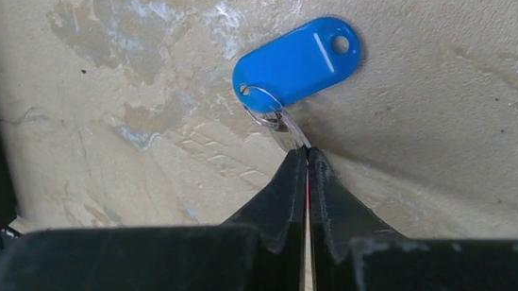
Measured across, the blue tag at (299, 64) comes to 22mm.
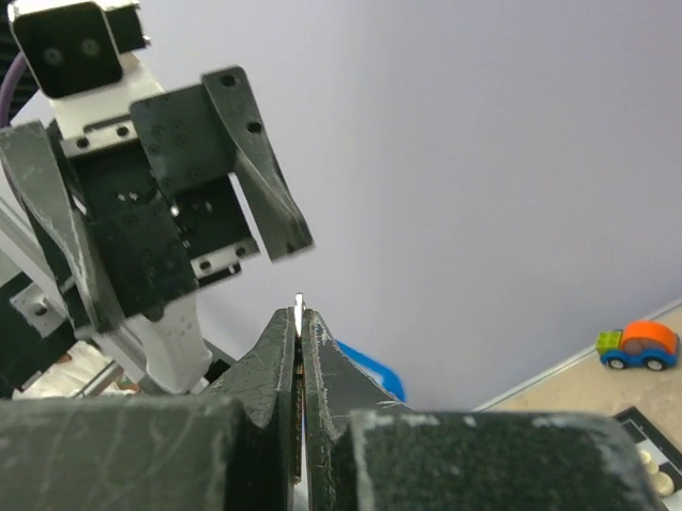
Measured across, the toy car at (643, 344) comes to 65mm.
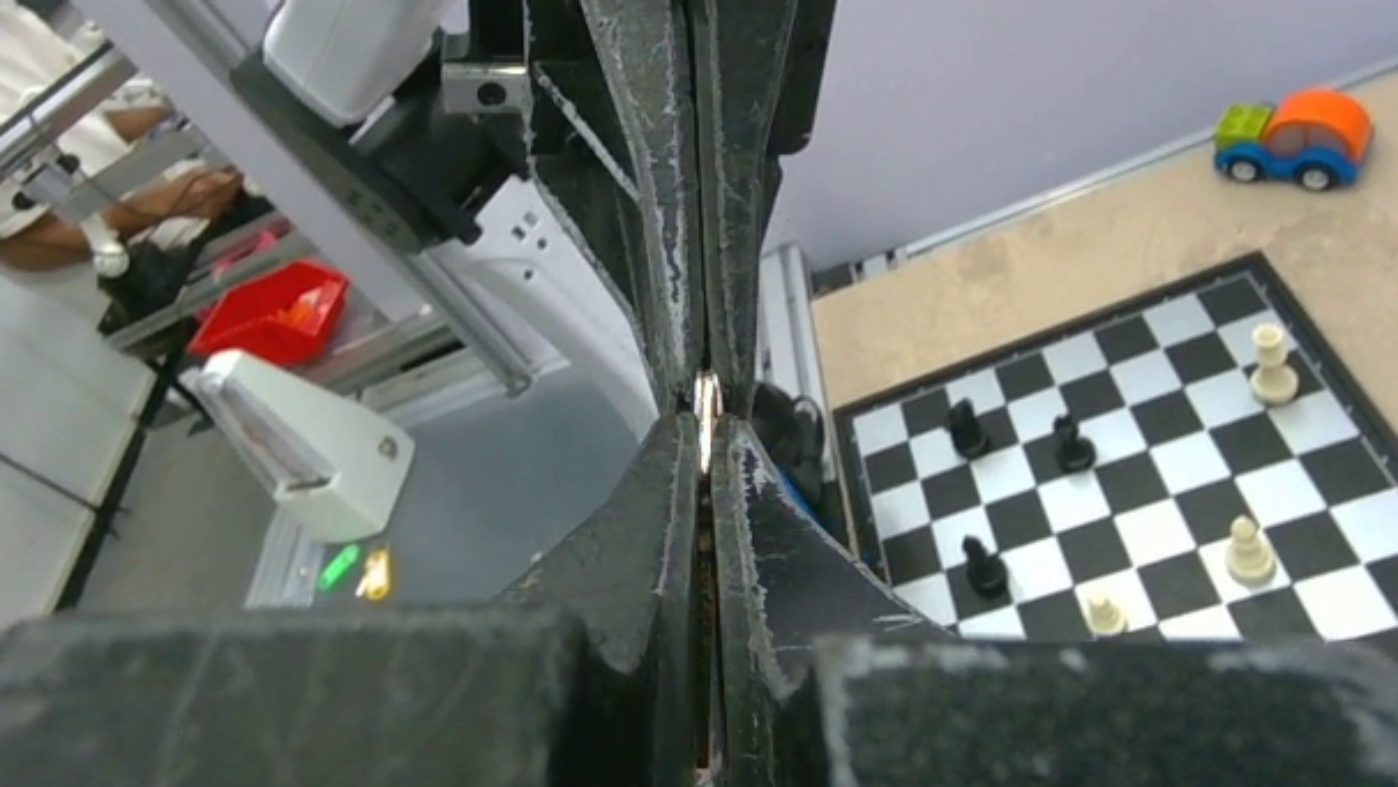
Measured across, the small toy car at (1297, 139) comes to 60mm.
